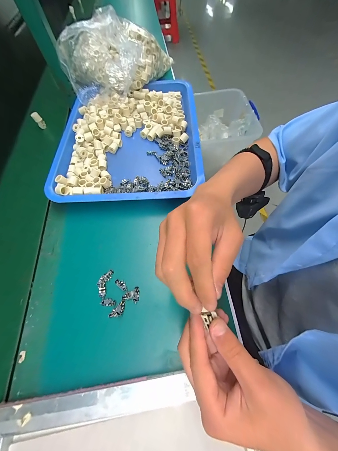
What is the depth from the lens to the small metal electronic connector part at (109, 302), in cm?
30.9
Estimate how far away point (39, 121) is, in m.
0.522
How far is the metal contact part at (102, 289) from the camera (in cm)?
31.7
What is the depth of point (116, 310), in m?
0.296
